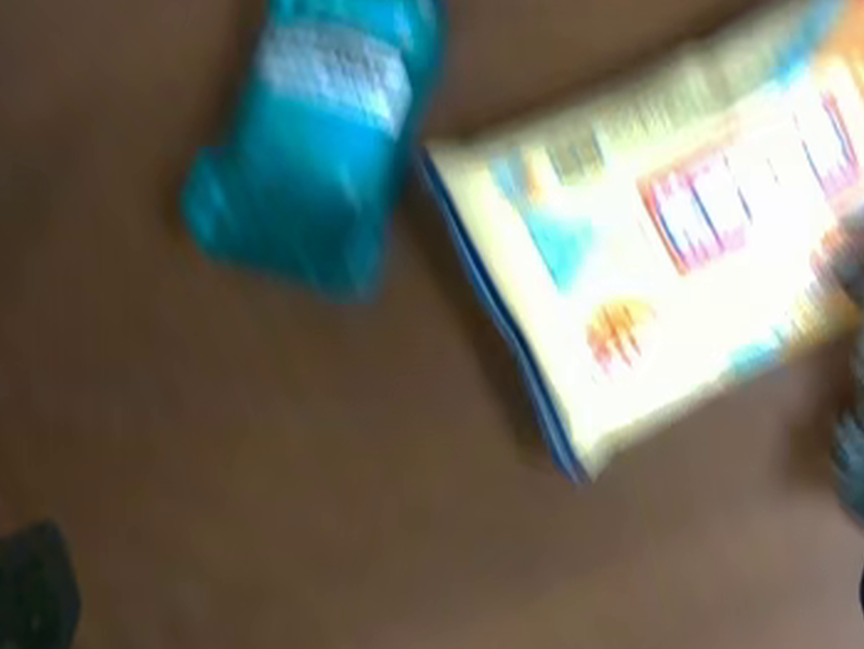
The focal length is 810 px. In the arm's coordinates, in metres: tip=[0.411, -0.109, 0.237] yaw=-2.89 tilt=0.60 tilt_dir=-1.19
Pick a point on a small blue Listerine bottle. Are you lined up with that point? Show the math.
Small blue Listerine bottle: at (293, 189)
Going straight down, the gripper lands at: (524, 440)
Error right in the picture ≈ -0.094 m
Error up in the picture ≈ 0.102 m
Picture right, in the arm's axes = (cos(yaw), sin(yaw)) = (cos(-2.89), sin(-2.89)) = (-0.969, -0.249)
Picture up, in the arm's axes = (-sin(yaw), cos(yaw)) = (0.249, -0.969)
Move = error right × picture right + error up × picture up = -0.094 × (-0.969, -0.249) + 0.102 × (0.249, -0.969) = (0.116, -0.075) m
Goal = tip + move = (0.411, -0.109) + (0.116, -0.075) = (0.527, -0.184) m
Length of the move = √(0.116² + (-0.075)²) = 0.138 m
Lined up (within 0.02 m)? 0.138 ≥ 0.02, so no
